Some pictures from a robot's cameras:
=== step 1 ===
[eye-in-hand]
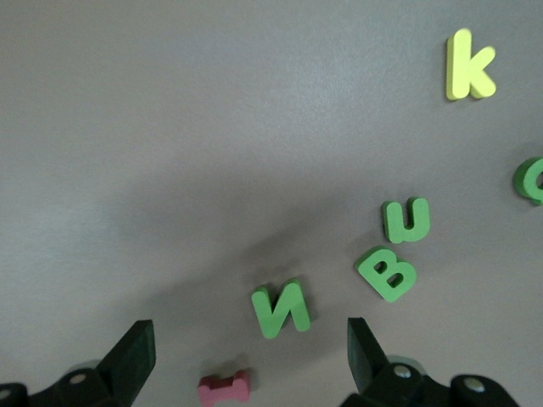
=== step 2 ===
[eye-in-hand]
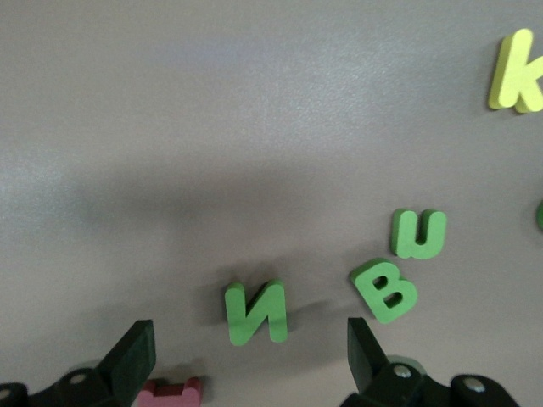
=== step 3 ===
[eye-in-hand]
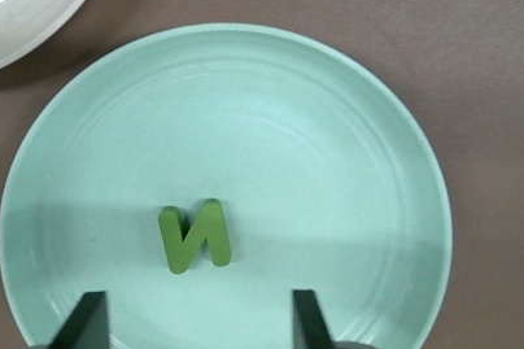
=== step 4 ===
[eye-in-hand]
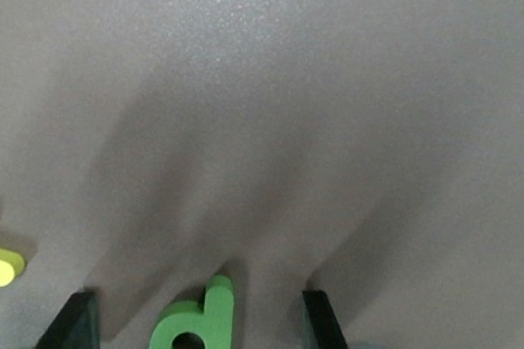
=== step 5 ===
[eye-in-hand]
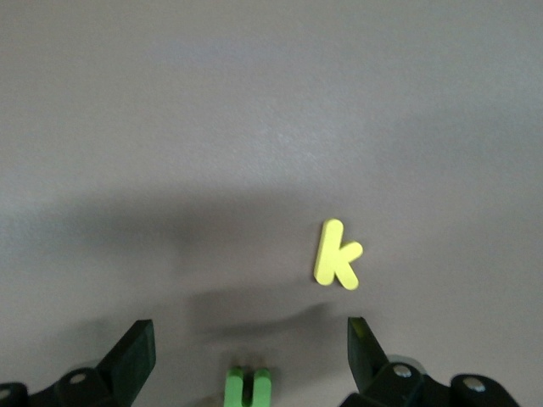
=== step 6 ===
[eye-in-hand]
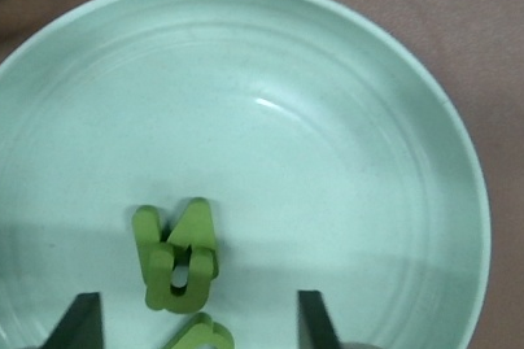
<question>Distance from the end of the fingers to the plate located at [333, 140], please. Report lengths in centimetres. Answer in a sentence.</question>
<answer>The straight-line distance between the gripper tips and the plate located at [333, 140] is 8.1cm.</answer>
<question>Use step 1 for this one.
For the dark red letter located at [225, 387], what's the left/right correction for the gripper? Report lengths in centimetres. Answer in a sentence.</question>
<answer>The arm's lateral step to align the jaws with the dark red letter located at [225, 387] is 1.9cm to the left.</answer>
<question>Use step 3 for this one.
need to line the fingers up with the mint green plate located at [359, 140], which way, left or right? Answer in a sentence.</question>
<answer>With respect to the fingers, the mint green plate located at [359, 140] is located on the right.</answer>
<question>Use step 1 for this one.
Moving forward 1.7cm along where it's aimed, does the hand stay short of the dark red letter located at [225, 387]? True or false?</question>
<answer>True.</answer>
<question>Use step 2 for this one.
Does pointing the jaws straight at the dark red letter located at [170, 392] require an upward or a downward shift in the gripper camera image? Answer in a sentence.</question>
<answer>For pointing at the dark red letter located at [170, 392], the required shift in the wrist image is down.</answer>
